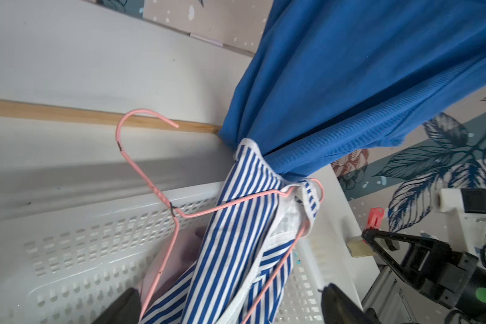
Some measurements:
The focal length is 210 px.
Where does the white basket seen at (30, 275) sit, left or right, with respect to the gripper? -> Left
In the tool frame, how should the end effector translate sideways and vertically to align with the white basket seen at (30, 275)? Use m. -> Left: 0.175 m, down: 0.066 m
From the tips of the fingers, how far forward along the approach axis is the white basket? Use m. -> 0.065 m
